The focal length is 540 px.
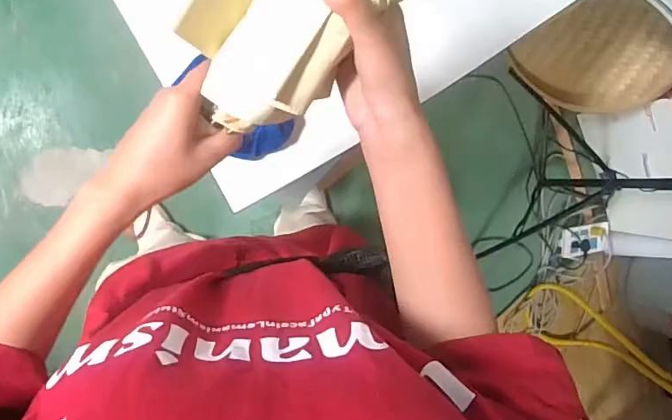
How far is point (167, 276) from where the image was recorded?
462 millimetres

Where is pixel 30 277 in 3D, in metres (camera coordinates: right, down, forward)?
(-0.206, 0.052, 0.323)

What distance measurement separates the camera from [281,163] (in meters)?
0.639

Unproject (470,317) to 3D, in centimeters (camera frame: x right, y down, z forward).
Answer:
(10.4, 7.9, 38.5)

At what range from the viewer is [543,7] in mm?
729

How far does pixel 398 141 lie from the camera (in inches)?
13.95

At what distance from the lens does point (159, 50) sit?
1.846 feet

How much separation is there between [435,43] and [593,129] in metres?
0.890

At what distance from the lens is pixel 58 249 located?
12.93 inches

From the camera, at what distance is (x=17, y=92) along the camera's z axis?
113.9 cm

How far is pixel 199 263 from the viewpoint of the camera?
1.553 feet

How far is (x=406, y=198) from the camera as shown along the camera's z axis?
370 millimetres

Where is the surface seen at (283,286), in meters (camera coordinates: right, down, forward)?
(-0.039, 0.059, 0.413)
